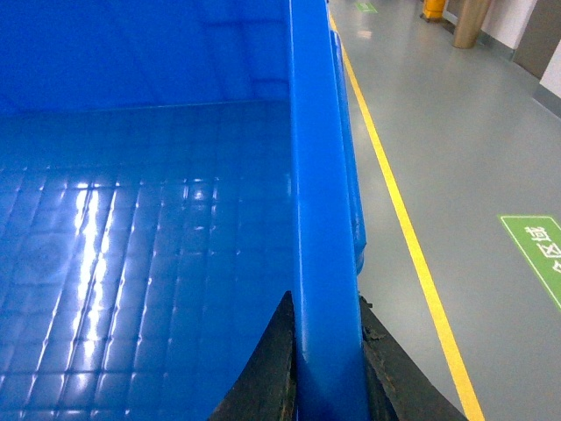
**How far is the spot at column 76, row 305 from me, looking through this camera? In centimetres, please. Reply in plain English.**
25.5 cm or so.

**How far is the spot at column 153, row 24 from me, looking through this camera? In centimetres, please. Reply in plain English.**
25.5 cm or so.

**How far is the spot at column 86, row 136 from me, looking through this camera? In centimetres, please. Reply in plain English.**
31.8 cm or so.

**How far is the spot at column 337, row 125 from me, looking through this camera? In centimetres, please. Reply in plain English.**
10.7 cm or so.

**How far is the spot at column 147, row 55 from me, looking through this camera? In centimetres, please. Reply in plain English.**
28.1 cm or so.

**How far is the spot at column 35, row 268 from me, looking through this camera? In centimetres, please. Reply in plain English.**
27.4 cm or so.

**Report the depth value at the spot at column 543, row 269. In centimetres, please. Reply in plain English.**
I'd say 147.8 cm.

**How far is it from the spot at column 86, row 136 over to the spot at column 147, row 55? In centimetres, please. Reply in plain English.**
It's about 9.7 cm.

